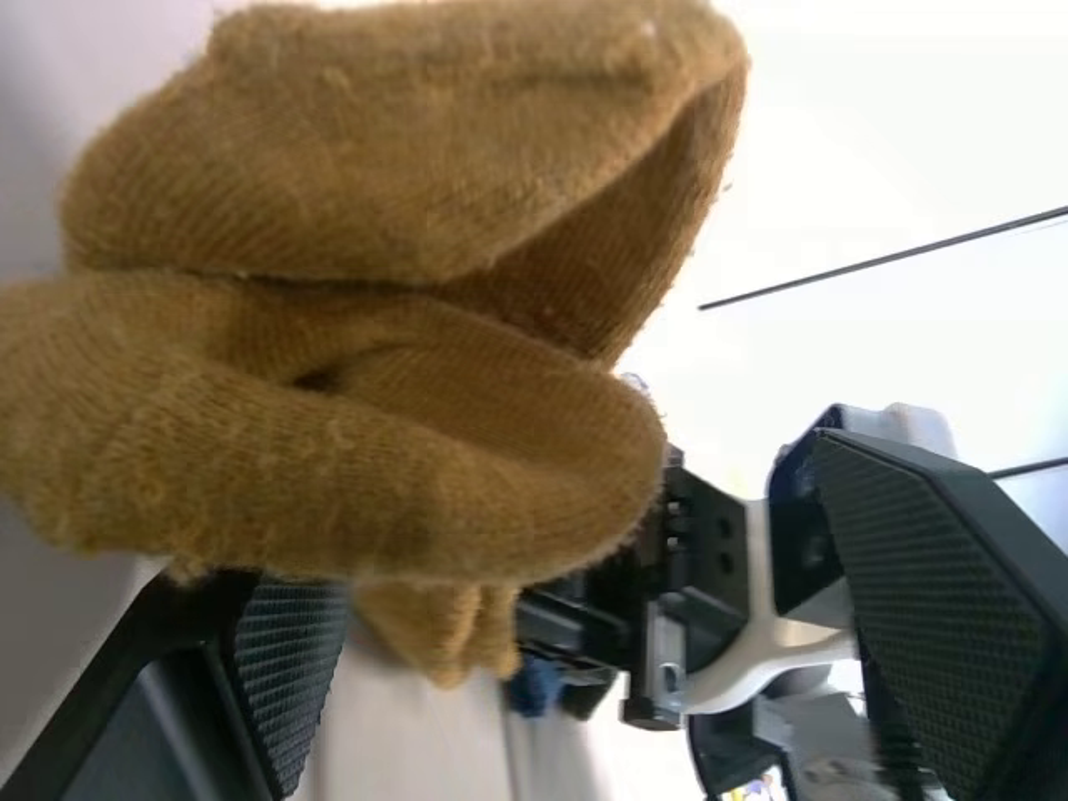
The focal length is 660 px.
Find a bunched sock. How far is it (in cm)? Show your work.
Position in the image: (366, 332)
Opposite edges: (61, 230), (620, 353)
Size in the image = √((620 - 61)² + (353 - 230)²) = 572 px
Real size ≈ 6.3 cm
Depth = focal length · real size / size in the image = 660 · 6.3 / 572 = 7.3 cm
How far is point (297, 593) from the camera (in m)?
0.072
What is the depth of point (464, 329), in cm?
7.2
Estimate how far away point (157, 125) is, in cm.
6.1
